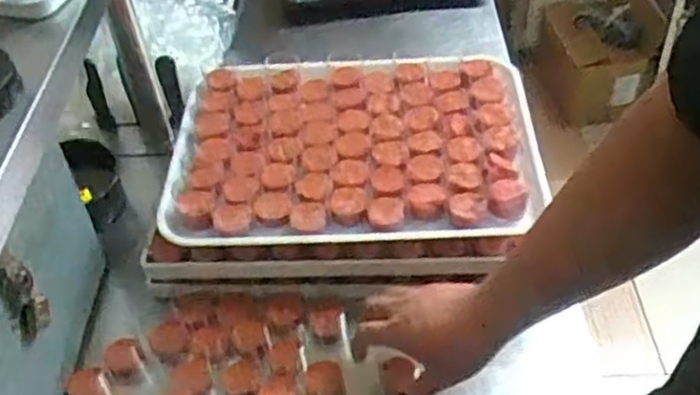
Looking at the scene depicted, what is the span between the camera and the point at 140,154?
1035mm

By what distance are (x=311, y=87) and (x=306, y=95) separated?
1.5 cm

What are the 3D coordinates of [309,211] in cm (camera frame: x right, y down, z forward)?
(-4.3, 1.5, 77.2)

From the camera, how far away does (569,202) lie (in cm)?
56.9

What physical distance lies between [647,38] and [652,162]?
164.2 centimetres

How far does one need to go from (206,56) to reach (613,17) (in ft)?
4.520

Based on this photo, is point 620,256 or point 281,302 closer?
point 620,256

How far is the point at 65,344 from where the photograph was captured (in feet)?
2.458

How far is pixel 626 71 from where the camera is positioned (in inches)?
79.10

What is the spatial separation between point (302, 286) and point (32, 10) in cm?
38.9

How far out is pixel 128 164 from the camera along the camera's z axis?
1023 millimetres

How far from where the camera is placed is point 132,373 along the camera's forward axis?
0.786 meters

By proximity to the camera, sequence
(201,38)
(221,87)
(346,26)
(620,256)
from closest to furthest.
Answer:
(620,256)
(221,87)
(201,38)
(346,26)

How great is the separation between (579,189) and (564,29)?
5.334ft

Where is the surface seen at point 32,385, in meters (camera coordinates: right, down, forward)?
(-0.296, 0.176, 0.683)

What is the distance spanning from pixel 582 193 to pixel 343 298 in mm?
333

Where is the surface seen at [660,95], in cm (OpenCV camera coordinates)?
(22.4, -7.4, 52.5)

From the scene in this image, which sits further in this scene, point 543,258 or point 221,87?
point 221,87

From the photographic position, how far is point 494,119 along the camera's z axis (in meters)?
0.857

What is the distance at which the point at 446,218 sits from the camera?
2.494 feet

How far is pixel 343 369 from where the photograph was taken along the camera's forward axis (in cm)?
74.5

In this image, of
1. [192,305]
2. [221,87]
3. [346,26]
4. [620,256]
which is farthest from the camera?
[346,26]

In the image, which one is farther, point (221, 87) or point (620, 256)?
point (221, 87)
